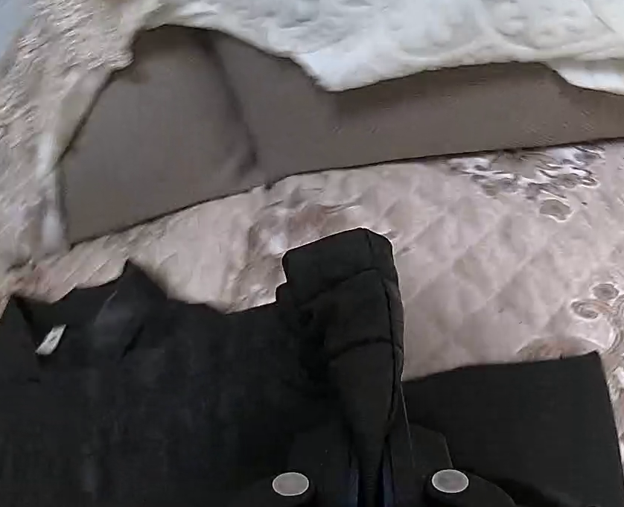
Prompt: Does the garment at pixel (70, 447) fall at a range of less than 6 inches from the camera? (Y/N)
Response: N

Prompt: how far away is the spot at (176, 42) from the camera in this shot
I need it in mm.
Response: 319 millimeters

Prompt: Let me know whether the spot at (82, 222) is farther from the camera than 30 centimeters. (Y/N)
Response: Y

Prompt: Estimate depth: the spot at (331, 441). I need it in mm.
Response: 92 millimeters

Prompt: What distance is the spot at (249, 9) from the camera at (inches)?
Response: 11.1 inches

